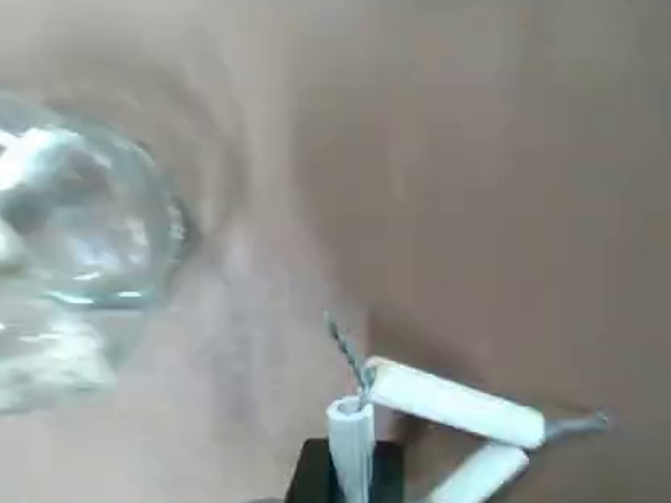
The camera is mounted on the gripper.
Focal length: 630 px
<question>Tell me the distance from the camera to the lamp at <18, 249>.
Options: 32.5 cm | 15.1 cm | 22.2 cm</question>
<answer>15.1 cm</answer>
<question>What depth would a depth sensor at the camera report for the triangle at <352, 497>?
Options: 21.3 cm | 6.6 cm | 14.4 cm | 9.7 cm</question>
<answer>14.4 cm</answer>
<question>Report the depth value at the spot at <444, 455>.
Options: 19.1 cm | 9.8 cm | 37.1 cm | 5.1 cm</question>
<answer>19.1 cm</answer>
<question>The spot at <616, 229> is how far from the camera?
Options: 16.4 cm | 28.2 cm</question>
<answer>16.4 cm</answer>
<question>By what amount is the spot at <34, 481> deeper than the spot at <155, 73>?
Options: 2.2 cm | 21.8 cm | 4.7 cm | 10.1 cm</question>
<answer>4.7 cm</answer>
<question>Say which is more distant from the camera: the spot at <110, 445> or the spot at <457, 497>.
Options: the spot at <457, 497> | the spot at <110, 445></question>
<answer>the spot at <110, 445></answer>
